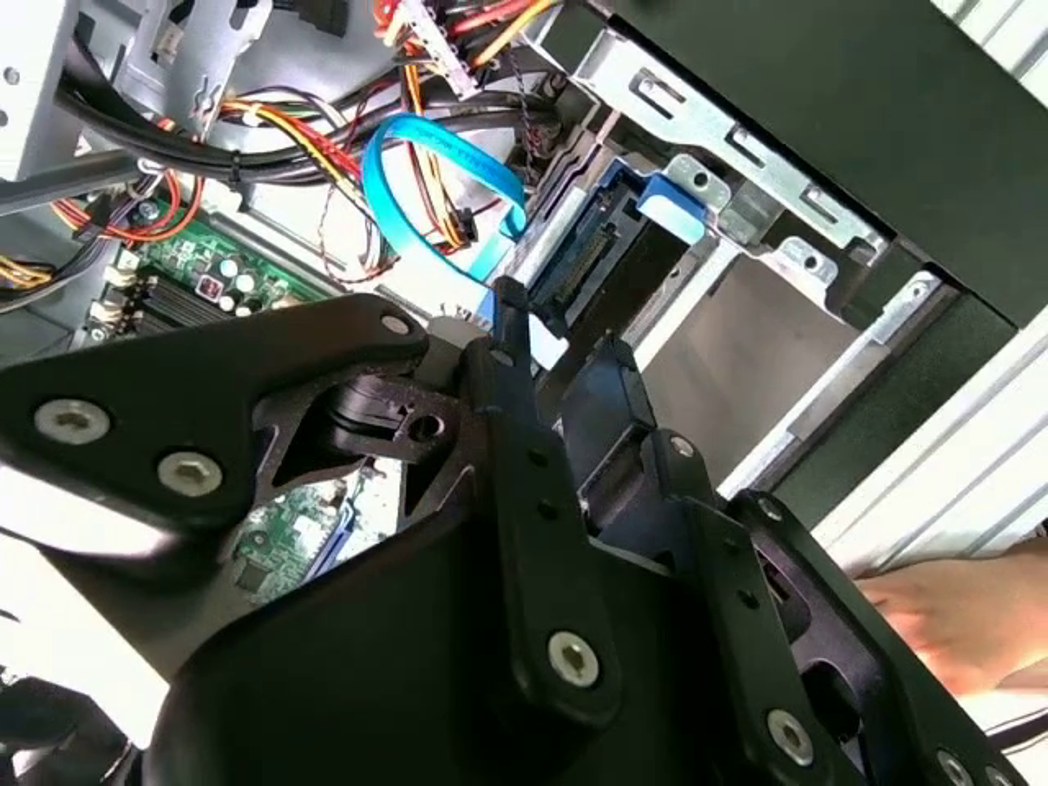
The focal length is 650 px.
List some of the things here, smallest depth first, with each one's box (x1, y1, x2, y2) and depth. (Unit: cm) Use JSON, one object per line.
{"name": "black cable bundle", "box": [56, 38, 557, 185], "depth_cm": 19.8}
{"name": "blue flat cable", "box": [362, 115, 527, 285], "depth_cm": 19.8}
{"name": "orange wire", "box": [404, 66, 465, 247], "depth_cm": 23.7}
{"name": "orange wire", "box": [52, 172, 203, 242], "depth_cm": 25.8}
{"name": "black cable bundle", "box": [0, 196, 138, 316], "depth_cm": 29.5}
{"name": "green circuit board", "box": [139, 221, 331, 311], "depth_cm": 30.6}
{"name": "green circuit board", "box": [236, 481, 346, 604], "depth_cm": 38.0}

